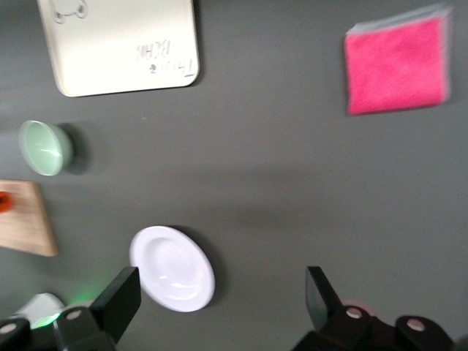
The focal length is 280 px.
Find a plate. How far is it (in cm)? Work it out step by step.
Pixel: (176, 270)
Edge pixels: (154, 227), (191, 311)
Apparent size = √((191 − 154)² + (311 − 227)²) = 92 px
True size ≈ 21.7 cm
Distance from the camera = focal length × true size / apparent size = 280 × 21.7 / 92 = 66.0 cm
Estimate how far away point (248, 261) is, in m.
0.590
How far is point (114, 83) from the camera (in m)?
0.595
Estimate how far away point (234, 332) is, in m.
0.664
